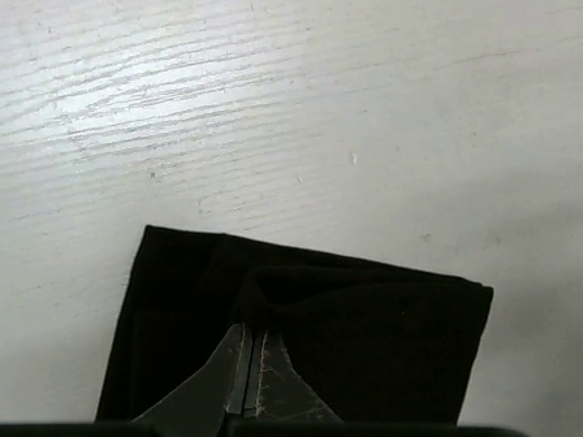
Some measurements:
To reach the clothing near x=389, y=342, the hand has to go right.
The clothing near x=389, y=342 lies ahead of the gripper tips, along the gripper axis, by 5.1 centimeters.
